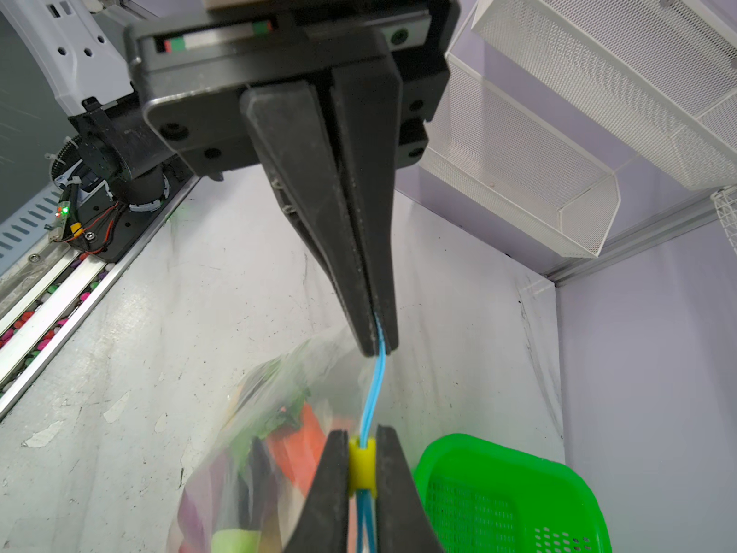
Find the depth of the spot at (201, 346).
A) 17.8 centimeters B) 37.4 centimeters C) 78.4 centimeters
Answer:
B
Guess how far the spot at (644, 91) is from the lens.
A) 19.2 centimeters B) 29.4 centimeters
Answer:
B
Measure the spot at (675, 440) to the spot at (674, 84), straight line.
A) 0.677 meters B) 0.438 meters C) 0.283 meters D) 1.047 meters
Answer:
B
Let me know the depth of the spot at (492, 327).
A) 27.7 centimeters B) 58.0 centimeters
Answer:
B
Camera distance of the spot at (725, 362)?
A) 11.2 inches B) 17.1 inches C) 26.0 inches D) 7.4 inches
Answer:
B
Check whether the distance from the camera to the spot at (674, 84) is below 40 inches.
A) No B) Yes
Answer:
B
